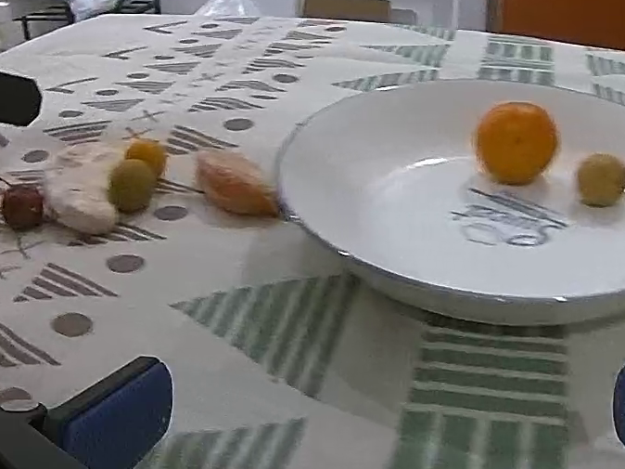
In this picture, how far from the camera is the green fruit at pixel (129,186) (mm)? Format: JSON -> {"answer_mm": 335}
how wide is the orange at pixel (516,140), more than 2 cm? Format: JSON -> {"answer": true}
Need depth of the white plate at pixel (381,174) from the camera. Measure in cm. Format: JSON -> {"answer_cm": 35.2}
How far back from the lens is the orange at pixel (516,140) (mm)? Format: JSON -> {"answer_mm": 346}
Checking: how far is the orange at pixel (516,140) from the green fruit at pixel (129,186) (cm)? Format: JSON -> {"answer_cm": 19.8}
